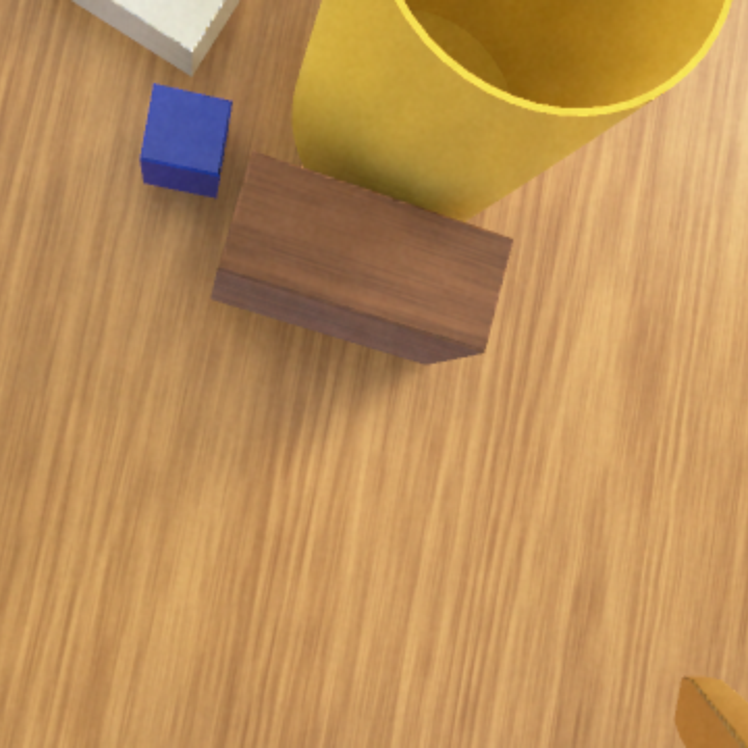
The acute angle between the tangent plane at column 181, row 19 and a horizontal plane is 0°.
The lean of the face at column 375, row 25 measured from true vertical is 0°.
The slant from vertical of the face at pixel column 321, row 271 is 90°.
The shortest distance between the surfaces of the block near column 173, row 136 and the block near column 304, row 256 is 0.3 in.
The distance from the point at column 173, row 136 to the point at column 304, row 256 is 2.7 in.
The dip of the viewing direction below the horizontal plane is 75°.
